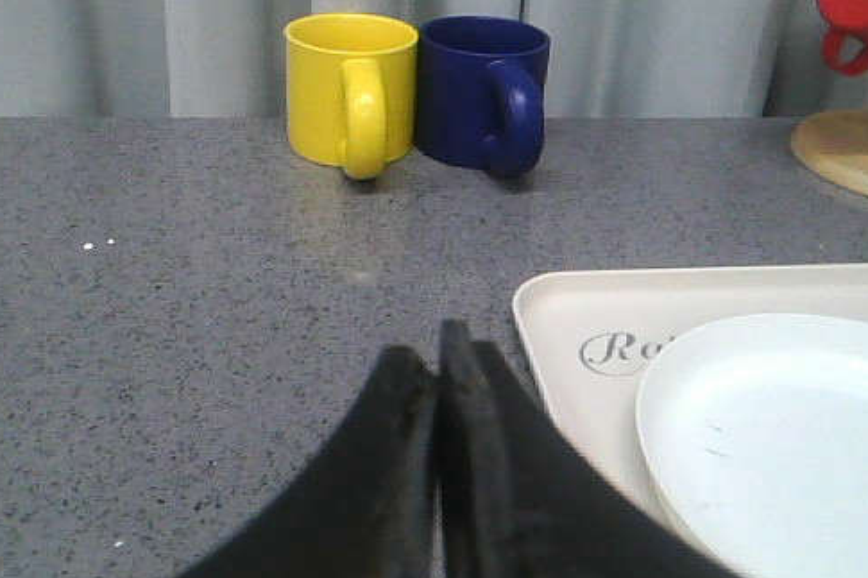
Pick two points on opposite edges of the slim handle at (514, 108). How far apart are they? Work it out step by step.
Physical size ≈ 7.1 cm
Opposite edges: (514, 63), (514, 176)
Size in the image = 176 - 63 = 113 px
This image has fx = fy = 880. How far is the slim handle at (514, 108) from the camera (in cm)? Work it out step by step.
Distance from the camera = focal length · physical size / size in the image = 880 · 7.1 / 113 = 55.3 cm
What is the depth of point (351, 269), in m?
0.47
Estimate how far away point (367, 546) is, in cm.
7.0
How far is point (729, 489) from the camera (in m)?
0.34
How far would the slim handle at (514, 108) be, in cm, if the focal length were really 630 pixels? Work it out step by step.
Distance from the camera = focal length · physical size / size in the image = 630 · 7.1 / 113 = 39.6 cm
